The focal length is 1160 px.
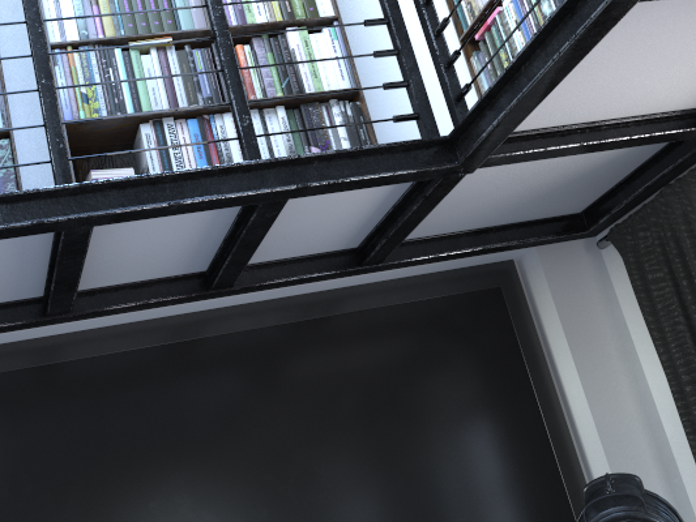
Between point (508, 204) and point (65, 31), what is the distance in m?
1.59

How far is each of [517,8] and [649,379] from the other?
1.38m

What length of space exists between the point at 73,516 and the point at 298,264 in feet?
3.57

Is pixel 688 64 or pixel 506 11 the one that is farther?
pixel 506 11

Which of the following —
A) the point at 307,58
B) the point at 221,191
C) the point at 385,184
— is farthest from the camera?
the point at 307,58

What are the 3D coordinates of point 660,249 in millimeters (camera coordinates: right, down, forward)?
(999, -41, 3839)

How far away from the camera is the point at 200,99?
3.78 m

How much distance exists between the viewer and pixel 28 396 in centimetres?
369

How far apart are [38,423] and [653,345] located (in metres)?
2.11

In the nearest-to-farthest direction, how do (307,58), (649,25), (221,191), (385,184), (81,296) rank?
(649,25), (221,191), (385,184), (81,296), (307,58)

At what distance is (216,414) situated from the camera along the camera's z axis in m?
3.85

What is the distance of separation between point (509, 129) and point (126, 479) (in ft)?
5.49

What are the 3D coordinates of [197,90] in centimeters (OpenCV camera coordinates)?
(-50, -57, 379)

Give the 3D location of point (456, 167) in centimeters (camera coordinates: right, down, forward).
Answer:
(30, -26, 320)

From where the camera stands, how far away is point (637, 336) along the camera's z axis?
4.23m

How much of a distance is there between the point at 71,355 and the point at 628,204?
1.95m

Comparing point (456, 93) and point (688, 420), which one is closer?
point (456, 93)

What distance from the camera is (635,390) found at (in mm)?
4204

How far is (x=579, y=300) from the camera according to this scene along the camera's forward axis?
4259 millimetres

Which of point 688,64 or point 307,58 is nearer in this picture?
point 688,64

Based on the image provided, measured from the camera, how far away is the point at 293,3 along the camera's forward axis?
402cm

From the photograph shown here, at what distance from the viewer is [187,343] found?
12.8ft

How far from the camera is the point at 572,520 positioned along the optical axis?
4.10 meters
